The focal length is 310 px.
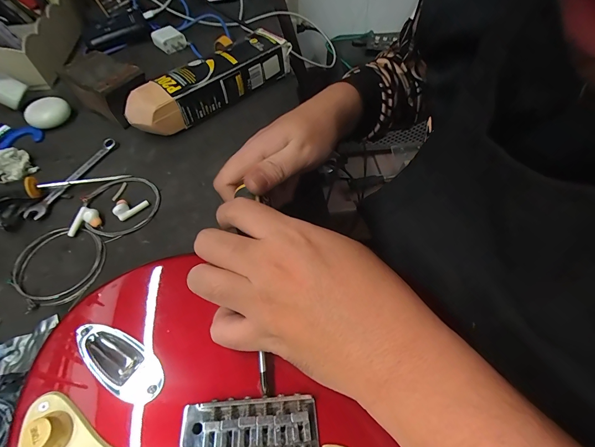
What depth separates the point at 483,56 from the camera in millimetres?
215

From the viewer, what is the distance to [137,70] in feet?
1.336

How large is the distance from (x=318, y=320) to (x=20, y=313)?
293 millimetres

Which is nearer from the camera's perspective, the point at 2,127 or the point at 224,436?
the point at 224,436

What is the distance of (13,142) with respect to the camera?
1.430ft

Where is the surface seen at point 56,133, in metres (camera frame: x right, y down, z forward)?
(-0.337, -0.126, 0.433)

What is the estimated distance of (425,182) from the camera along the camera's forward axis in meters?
0.287

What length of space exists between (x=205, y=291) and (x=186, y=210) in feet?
0.593

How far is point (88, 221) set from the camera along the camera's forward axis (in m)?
0.335

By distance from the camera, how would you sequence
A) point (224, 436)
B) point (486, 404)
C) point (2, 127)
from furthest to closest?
point (2, 127) > point (224, 436) > point (486, 404)

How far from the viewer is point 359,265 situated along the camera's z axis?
0.186 m

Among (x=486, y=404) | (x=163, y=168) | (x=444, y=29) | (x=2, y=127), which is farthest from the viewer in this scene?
(x=2, y=127)

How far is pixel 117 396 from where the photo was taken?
0.205 metres

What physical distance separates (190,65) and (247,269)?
1.165 feet

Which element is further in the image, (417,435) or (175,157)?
(175,157)

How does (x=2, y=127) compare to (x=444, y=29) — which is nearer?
(x=444, y=29)

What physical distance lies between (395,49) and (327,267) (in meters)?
0.343

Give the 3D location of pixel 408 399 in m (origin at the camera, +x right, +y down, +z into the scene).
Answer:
(0.056, 0.088, 0.156)

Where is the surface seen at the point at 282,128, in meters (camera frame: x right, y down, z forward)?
(-0.014, -0.087, 0.284)

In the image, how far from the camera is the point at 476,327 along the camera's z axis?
255mm

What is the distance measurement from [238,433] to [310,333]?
0.256ft

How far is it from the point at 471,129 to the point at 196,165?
304 millimetres

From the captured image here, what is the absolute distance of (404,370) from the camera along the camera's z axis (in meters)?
0.159
